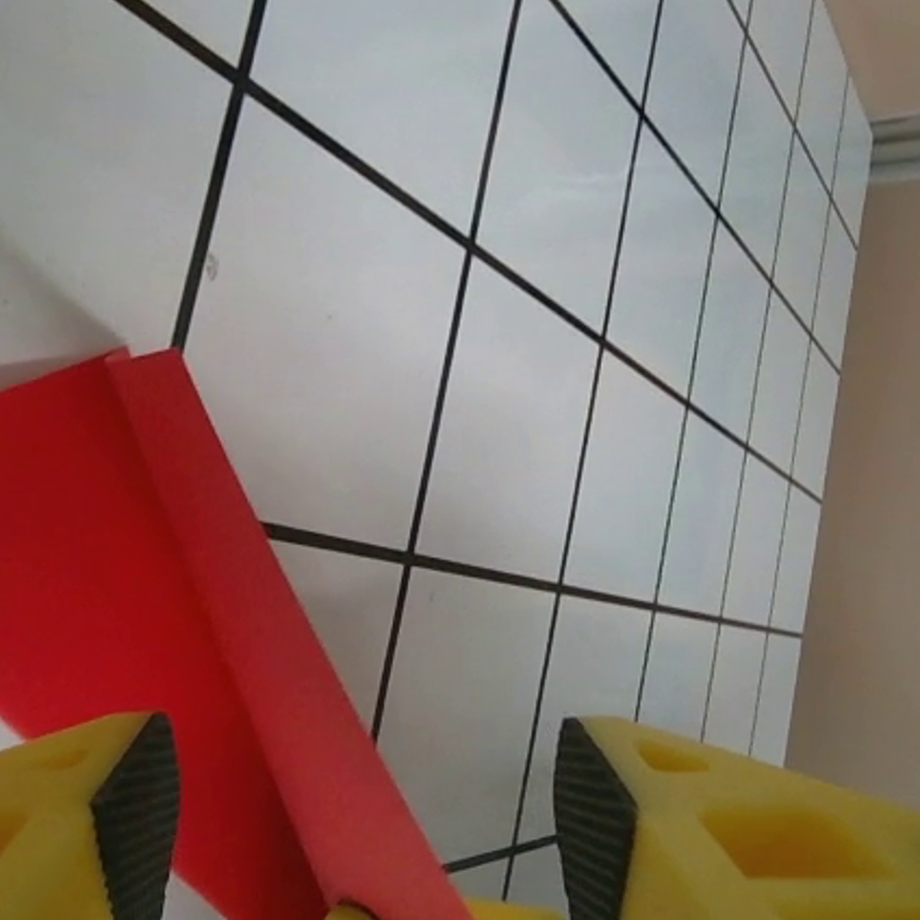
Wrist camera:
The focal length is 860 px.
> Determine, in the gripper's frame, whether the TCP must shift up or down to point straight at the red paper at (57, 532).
To aim directly at the red paper at (57, 532), the end effector must shift, in its own frame, down.
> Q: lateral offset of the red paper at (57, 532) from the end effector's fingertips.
Taken left-right from the claw, the red paper at (57, 532) is located 6.1 cm left.
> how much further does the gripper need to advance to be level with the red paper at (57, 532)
The fingertips would come level with the red paper at (57, 532) after a forward move of 7.6 cm.
